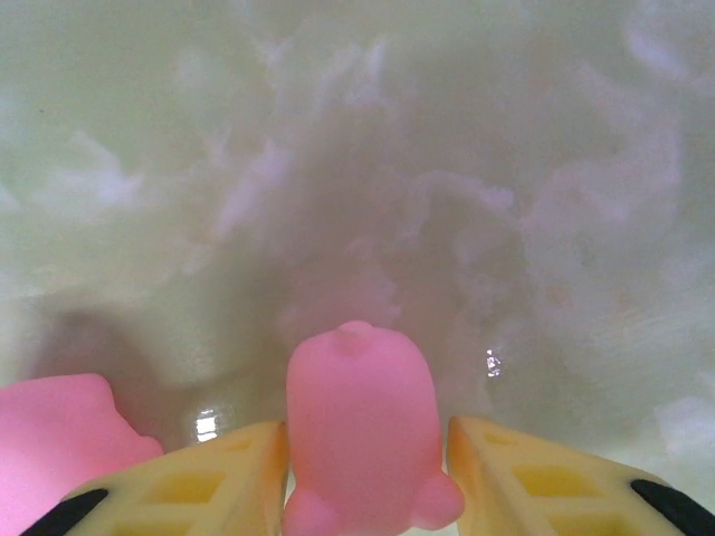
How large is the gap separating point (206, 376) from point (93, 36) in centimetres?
7.5

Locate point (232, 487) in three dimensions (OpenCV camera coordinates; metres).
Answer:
(-0.019, 0.032, 0.064)

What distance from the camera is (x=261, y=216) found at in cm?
9.3

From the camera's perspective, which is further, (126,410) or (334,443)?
(126,410)

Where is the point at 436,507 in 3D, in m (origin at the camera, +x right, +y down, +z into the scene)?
(0.013, 0.042, 0.076)

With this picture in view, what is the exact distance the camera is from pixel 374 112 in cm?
9.1

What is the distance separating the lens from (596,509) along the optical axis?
0.057 meters

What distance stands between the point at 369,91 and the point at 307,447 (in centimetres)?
7.1

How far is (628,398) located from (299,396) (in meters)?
0.080

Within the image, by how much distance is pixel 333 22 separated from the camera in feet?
0.287

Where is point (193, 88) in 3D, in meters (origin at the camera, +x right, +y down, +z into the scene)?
(-0.034, -0.037, 0.088)

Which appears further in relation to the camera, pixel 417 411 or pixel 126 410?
pixel 126 410

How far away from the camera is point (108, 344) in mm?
97

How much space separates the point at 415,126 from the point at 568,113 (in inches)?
1.31

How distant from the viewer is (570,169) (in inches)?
3.73

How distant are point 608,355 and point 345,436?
6.7cm

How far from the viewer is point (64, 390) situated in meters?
0.083

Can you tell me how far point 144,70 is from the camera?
0.287 feet

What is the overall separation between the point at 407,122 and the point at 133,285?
0.069 metres

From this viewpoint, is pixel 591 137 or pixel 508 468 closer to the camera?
pixel 508 468

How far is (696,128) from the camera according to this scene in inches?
3.72
